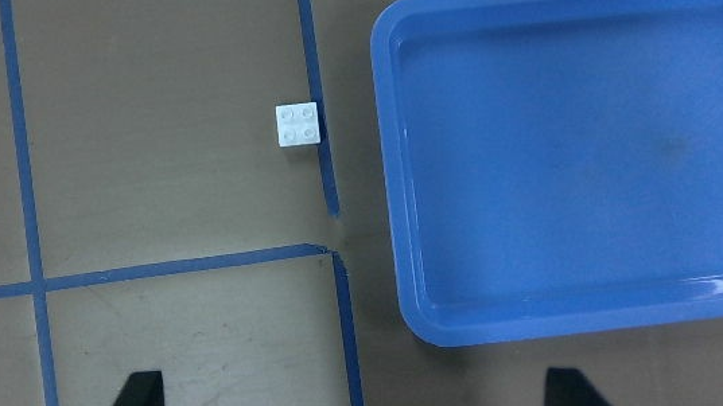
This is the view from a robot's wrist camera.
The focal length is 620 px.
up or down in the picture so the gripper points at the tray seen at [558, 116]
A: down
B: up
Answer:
B
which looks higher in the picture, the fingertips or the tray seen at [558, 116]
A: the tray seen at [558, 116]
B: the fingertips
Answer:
A
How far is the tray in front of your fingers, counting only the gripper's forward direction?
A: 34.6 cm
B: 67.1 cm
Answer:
A
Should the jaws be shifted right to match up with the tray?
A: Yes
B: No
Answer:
A
